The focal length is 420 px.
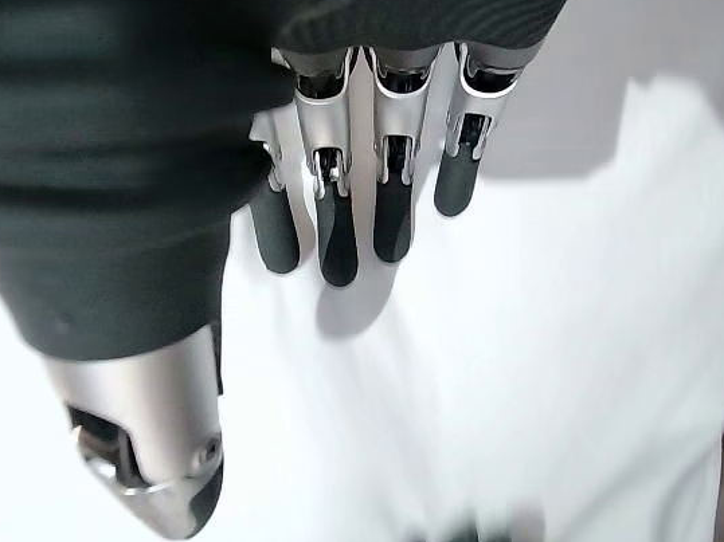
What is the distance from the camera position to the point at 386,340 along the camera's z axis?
0.191 m

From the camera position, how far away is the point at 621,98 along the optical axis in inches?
6.91

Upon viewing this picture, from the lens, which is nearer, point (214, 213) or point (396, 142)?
point (214, 213)

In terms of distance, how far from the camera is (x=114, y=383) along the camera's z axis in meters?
0.061

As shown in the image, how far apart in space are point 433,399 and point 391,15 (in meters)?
0.162

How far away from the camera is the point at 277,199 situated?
0.501 feet

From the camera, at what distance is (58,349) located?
5.8 centimetres

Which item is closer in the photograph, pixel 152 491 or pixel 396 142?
pixel 152 491

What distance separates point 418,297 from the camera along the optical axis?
0.189 meters

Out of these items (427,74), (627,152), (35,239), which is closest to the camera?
(35,239)

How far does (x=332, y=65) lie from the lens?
0.110m

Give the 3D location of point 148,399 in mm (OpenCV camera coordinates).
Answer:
(-33, 20, 64)

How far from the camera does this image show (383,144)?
14.4cm

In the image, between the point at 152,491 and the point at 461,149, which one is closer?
the point at 152,491

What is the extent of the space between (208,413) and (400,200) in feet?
0.348

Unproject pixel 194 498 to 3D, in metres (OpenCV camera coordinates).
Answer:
(-0.032, 0.043, 0.077)

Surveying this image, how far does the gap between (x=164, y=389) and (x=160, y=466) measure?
1.6 centimetres

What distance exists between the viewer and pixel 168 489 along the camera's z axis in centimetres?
7.2

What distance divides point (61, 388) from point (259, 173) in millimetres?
45

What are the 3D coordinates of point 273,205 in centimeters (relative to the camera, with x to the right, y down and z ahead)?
(-3.2, -2.3, 15.1)

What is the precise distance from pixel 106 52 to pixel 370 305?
15.4 cm

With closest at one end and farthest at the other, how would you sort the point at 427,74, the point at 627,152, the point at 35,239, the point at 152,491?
1. the point at 35,239
2. the point at 152,491
3. the point at 427,74
4. the point at 627,152

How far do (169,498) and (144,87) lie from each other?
0.068 m
